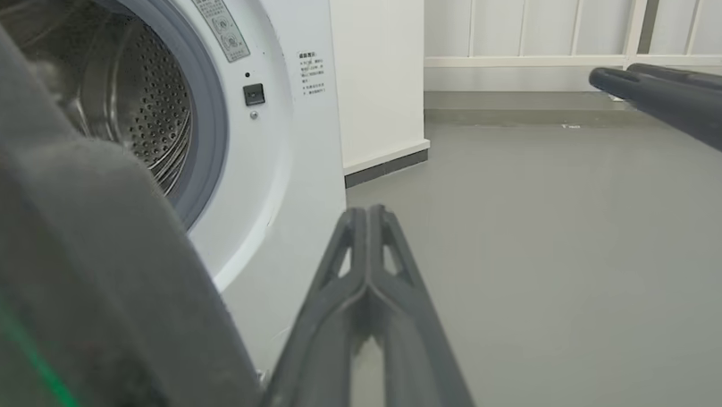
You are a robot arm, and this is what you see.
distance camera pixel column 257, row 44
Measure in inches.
The depth at pixel column 257, row 44 is 18 inches.

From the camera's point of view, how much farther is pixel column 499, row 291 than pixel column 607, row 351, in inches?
The depth of pixel column 499, row 291 exceeds that of pixel column 607, row 351 by 6 inches.

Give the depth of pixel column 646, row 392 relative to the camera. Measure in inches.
Relative to the camera, pixel column 646, row 392 sits at a depth of 26 inches.

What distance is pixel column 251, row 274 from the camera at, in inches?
The depth of pixel column 251, row 274 is 22 inches.

